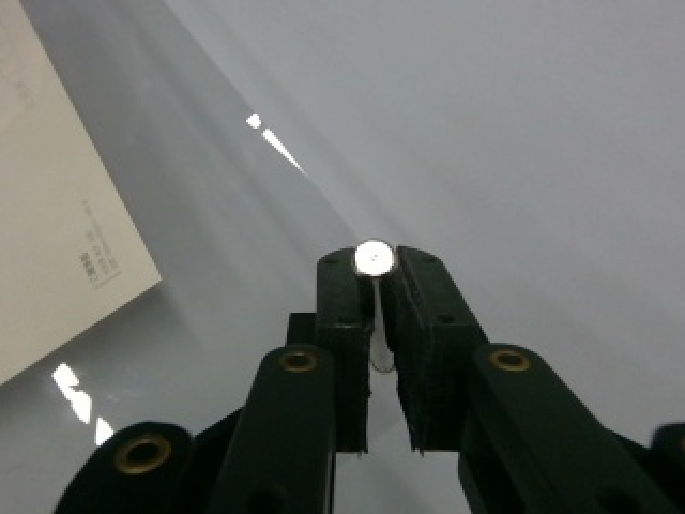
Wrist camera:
Do you think point (x=75, y=221) or the thin metal pin at (x=373, y=258) is closer to the camera?
1. point (x=75, y=221)
2. the thin metal pin at (x=373, y=258)
Answer:
2
Which sits in front relative to the camera, point (x=191, y=318) or point (x=307, y=114)?
1. point (x=307, y=114)
2. point (x=191, y=318)
Answer:
2
Please compute the straight-line distance between point (x=150, y=369) and the thin metal pin at (x=373, y=258).
1. 9.2 centimeters
2. 4.7 centimeters
3. 18.2 centimeters
4. 2.4 centimeters
Answer:
1
Which is nearer to the camera, would you say: point (x=150, y=369) or point (x=418, y=69)?
1. point (x=150, y=369)
2. point (x=418, y=69)
Answer:
1
What's the distance from my viewpoint to point (x=48, y=313)?
1. 28.9 centimeters
2. 16.1 centimeters
Answer:
2
I'd like to know the distance between point (x=75, y=221) and point (x=307, y=114).
1. 14.6 centimeters
2. 10.3 centimeters
3. 20.8 centimeters
Answer:
2
depth from camera for point (x=322, y=63)
1. 21.4 centimeters
2. 10.6 centimeters
Answer:
1
